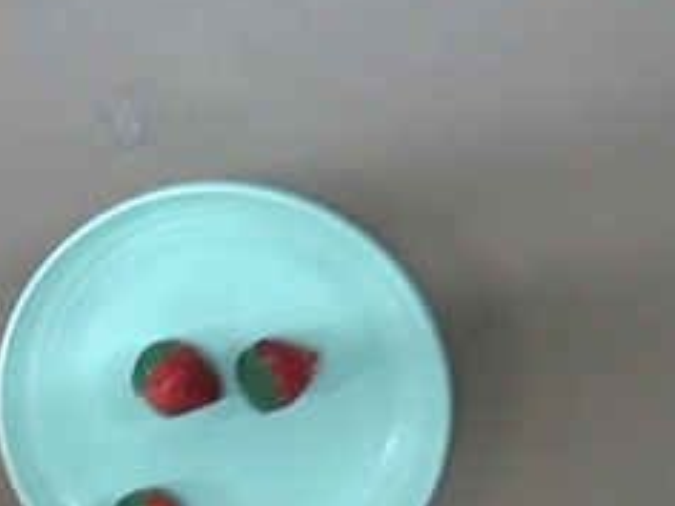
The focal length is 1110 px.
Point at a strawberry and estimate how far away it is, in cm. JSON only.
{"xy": [173, 375], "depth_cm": 47.1}
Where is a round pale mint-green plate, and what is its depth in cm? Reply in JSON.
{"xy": [298, 498], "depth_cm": 49.8}
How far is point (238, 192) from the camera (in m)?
0.465
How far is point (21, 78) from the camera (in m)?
0.491
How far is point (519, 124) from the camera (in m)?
0.477
